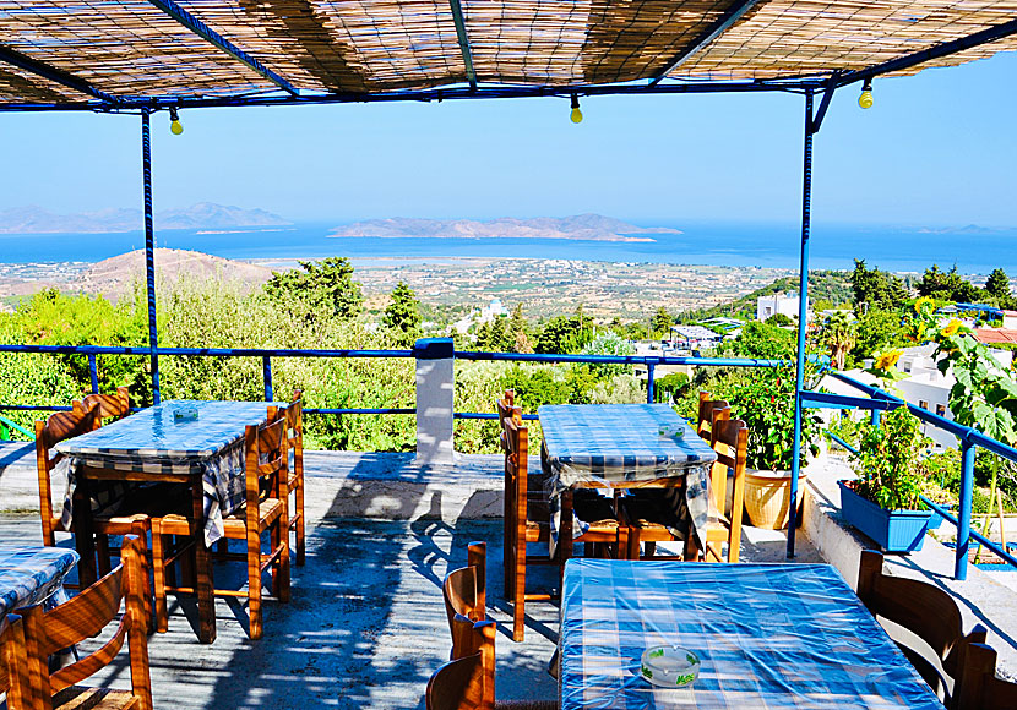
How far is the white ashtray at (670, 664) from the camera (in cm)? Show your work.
Edge pixels: (640, 665), (700, 665)
True size ≈ 12.2 cm
Size in pixels = 700 - 640 = 60 px
Focal length ≈ 820 px
Depth = focal length × true size / size in pixels = 820 × 12.2 / 60 = 166.7 cm
